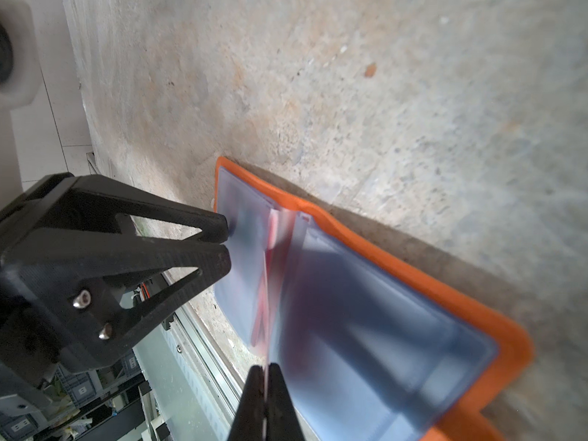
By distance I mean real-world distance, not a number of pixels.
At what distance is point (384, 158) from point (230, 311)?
13.4 centimetres

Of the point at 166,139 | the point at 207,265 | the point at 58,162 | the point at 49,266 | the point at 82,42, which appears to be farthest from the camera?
the point at 58,162

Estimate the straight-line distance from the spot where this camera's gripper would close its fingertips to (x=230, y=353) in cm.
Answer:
13.1

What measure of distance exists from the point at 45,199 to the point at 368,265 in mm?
146

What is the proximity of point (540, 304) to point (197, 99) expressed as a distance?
0.566ft

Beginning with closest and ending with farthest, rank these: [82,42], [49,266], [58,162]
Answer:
[49,266]
[82,42]
[58,162]

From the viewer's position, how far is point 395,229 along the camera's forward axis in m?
0.088

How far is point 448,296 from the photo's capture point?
0.254ft

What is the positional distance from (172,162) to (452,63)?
0.190 meters

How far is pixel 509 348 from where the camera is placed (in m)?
0.071

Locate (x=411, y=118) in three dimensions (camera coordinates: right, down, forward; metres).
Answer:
(0.033, -0.027, 0.079)

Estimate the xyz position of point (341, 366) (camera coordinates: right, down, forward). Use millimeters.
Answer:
(19, 55, 99)

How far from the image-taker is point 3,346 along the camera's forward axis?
0.072 meters

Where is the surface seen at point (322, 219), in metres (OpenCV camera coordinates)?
(0.010, 0.000, 0.102)

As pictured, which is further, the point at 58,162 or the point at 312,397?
the point at 58,162

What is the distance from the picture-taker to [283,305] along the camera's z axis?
0.118 metres

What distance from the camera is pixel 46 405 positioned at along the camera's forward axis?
87 mm

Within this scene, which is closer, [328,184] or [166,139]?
[328,184]

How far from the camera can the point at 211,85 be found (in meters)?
0.140

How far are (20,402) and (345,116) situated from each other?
16.1cm

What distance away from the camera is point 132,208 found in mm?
120

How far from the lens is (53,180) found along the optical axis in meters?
0.123

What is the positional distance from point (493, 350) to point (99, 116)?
0.464m

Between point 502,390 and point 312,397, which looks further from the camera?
point 312,397

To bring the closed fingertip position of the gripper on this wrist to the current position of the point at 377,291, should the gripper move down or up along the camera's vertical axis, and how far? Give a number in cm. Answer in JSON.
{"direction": "up", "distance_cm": 3.4}

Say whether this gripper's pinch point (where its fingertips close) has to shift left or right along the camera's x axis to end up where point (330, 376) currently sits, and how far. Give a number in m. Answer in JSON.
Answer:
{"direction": "right", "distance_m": 0.029}

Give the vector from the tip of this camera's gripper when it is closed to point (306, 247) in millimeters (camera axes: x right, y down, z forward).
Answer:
(18, -45, 15)
